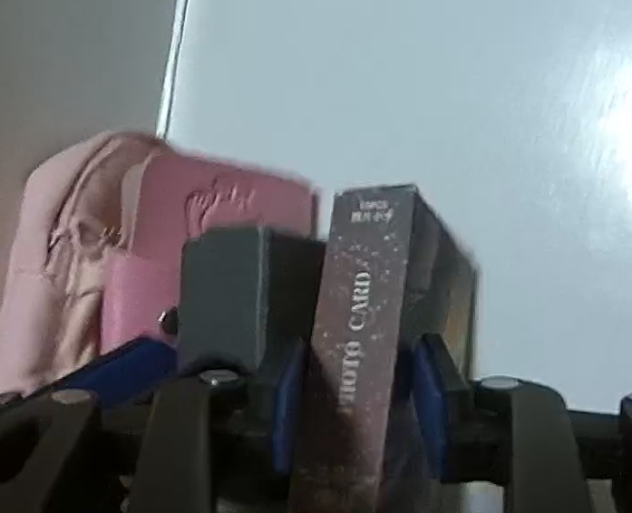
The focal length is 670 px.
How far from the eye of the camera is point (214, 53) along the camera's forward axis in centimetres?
28.0

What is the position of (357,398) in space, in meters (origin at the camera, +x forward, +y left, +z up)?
(0.138, -0.008, -0.029)

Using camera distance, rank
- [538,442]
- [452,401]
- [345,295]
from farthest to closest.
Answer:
[345,295], [452,401], [538,442]

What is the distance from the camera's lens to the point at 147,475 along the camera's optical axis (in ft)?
0.240

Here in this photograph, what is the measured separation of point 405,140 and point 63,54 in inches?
5.11

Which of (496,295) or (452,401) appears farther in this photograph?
(496,295)

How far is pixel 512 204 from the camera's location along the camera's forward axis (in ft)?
0.720

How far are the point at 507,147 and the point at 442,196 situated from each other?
0.028 metres

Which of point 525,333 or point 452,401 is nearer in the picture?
point 452,401

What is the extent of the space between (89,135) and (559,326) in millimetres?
182

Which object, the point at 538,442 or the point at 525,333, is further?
the point at 525,333

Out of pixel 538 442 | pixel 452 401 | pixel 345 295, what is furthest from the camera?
pixel 345 295

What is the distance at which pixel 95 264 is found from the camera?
0.202 metres

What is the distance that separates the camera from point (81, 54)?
0.784ft

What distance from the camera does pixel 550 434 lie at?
0.081 metres

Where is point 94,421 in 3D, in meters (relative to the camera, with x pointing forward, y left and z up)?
(0.087, 0.030, -0.023)

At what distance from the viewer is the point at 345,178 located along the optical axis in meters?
0.247

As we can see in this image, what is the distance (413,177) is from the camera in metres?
0.236

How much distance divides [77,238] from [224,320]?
0.073 meters

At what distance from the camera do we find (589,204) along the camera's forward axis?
20.8 cm

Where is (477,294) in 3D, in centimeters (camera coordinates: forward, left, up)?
(22.3, -5.3, -1.3)

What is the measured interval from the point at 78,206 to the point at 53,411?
0.129 m
